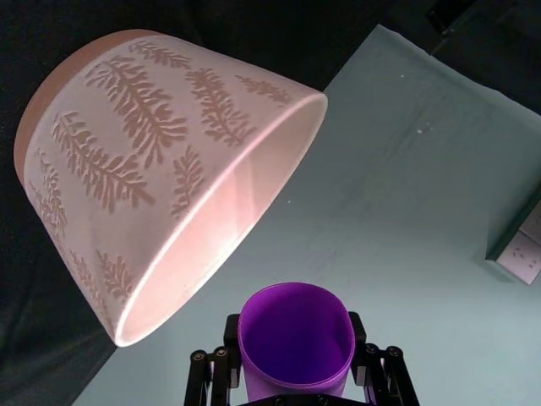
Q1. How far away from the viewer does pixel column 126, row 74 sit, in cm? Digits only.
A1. 11.1

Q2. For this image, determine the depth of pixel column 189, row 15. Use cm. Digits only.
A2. 15.9

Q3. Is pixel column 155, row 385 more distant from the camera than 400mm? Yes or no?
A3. Yes

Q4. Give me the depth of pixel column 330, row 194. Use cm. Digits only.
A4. 77.5

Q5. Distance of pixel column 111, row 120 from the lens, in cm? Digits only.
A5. 10.4

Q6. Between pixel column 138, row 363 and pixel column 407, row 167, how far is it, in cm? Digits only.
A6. 77.5

